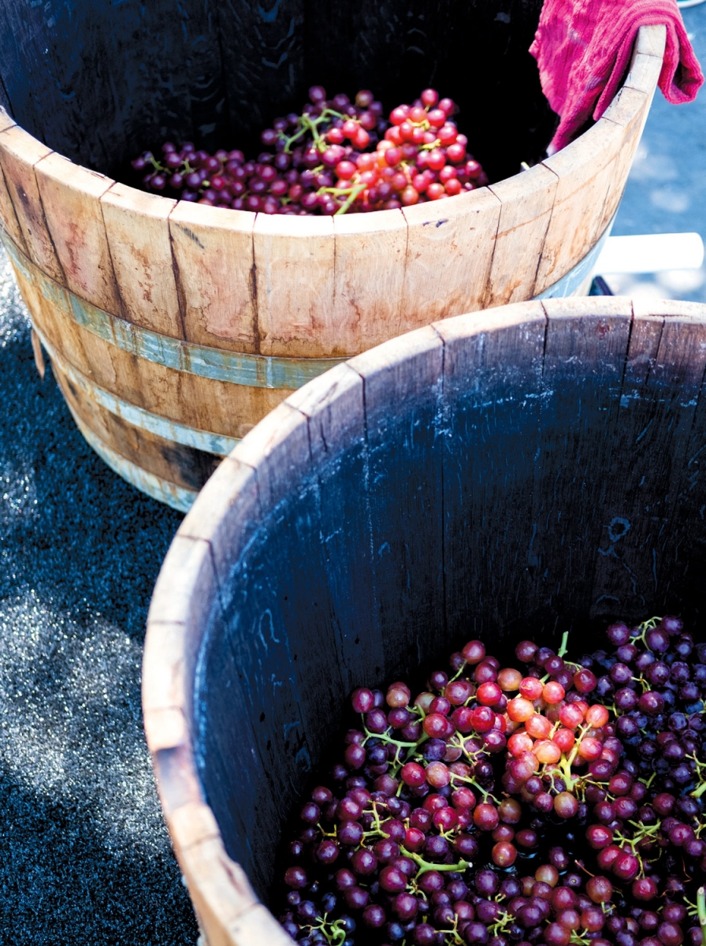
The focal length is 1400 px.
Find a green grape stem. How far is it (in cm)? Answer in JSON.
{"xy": [431, 865], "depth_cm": 112.9}
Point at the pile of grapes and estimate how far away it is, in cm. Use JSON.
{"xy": [328, 162], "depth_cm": 160.4}
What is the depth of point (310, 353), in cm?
125.1
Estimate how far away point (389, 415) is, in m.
1.105
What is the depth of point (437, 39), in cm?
168.0
